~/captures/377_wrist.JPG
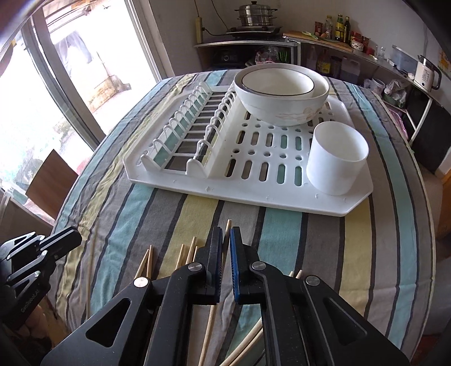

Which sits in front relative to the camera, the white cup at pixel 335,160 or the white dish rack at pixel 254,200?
white cup

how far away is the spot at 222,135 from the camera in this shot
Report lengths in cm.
26.0

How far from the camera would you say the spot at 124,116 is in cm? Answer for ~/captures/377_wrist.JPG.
41.7

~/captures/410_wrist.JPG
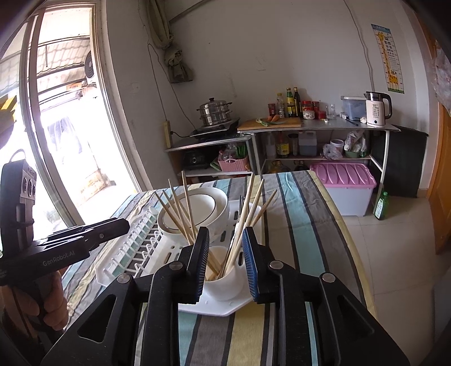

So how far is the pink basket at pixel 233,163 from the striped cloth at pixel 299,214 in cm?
93.7

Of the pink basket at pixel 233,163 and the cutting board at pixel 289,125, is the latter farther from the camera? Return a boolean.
false

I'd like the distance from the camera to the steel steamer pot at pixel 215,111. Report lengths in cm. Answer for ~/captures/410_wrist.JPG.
125.4

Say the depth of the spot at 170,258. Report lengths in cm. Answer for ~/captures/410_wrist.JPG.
33.1

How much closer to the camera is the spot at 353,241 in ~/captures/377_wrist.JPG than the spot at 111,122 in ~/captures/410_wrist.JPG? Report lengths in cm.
86.5

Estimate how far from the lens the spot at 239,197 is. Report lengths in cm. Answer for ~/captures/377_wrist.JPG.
19.7

